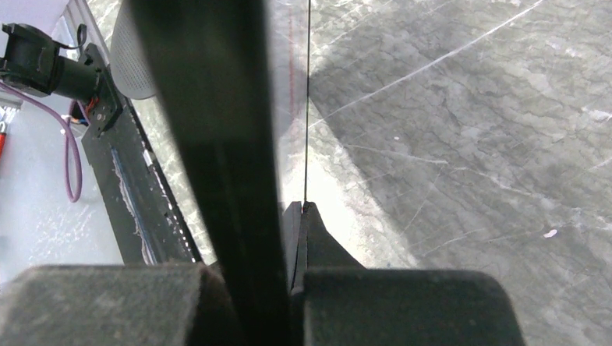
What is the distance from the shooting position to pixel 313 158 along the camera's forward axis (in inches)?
13.13

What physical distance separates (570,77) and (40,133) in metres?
0.881

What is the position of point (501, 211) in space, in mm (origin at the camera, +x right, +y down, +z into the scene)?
(140, 28, 239)

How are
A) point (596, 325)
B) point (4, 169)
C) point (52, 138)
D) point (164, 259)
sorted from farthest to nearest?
1. point (4, 169)
2. point (52, 138)
3. point (164, 259)
4. point (596, 325)

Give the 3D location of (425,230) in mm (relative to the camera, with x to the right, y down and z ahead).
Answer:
(94, 45, 266)

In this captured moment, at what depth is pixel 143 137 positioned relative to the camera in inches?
19.71

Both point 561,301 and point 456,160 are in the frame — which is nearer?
point 561,301

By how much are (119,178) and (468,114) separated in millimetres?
479

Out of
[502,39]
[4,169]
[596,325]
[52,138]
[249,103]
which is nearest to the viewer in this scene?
[249,103]

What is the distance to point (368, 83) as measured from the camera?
1.025 feet

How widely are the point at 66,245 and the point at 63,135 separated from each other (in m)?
0.214

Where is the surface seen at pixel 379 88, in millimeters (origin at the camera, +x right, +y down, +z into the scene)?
(67, -77, 306)

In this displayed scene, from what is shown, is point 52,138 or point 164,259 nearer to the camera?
point 164,259

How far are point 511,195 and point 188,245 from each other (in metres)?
0.344

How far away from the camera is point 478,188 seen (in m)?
0.250

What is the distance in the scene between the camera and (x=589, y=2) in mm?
229

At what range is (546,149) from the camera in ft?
0.756

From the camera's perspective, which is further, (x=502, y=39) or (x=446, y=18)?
(x=446, y=18)

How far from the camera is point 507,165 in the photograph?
0.241 meters

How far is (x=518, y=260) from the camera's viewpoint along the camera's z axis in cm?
23.0

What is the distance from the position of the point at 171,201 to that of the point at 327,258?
39.9 centimetres

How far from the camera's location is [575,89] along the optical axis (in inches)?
8.90

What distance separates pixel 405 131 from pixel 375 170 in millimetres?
42
